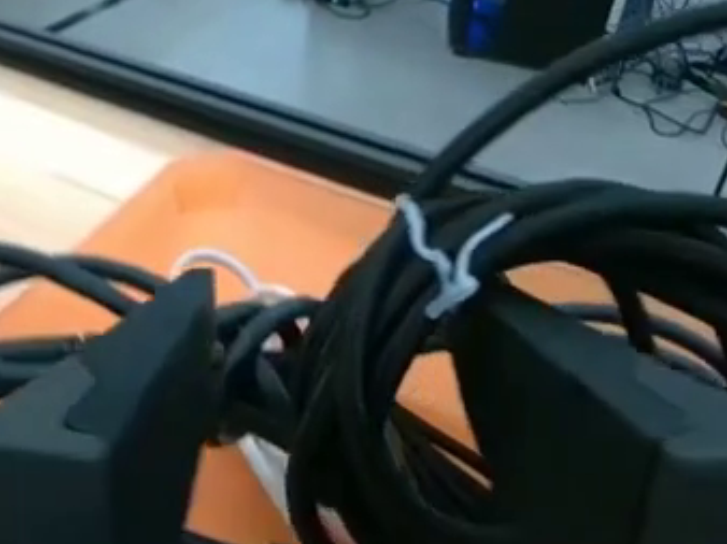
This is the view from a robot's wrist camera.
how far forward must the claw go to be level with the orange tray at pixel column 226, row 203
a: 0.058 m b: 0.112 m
b
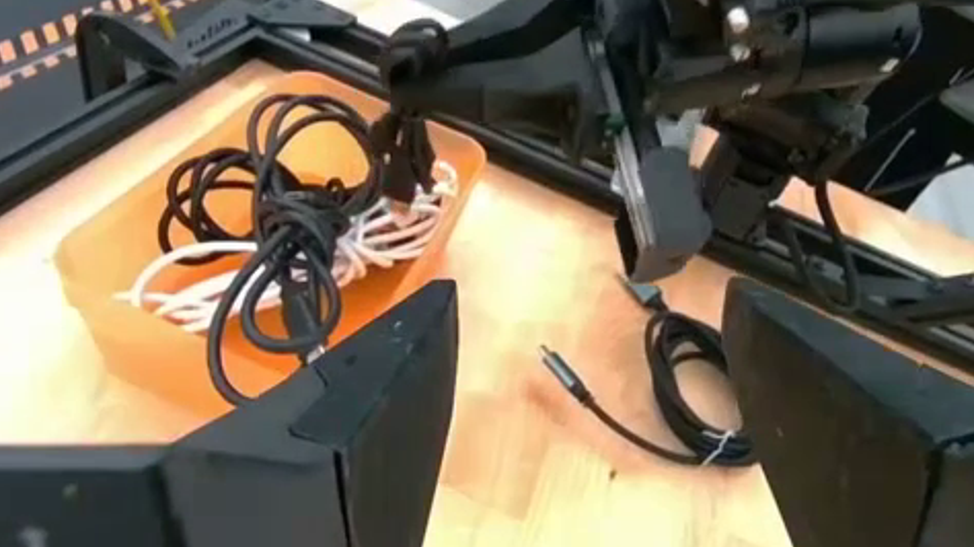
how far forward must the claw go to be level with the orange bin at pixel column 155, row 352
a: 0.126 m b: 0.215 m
a
